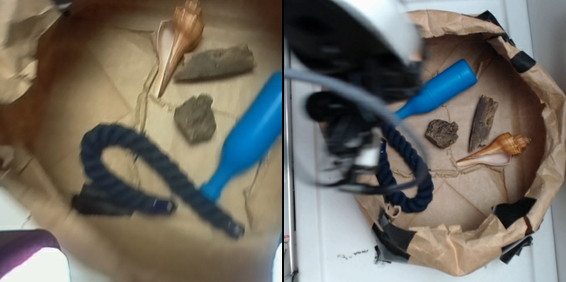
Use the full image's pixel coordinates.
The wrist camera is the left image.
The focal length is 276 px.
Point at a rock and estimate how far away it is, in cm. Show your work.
Location: (195, 118)
Opposite edges: (189, 98), (202, 141)
Size in pixels = √((202 − 189)² + (141 − 98)²) = 45 px
Actual size ≈ 4.1 cm
Distance = focal length × actual size ÷ size in pixels = 276 × 4.1 ÷ 45 = 25.1 cm
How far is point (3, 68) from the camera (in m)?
0.165
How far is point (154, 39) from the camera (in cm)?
25.9
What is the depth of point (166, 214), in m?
0.245
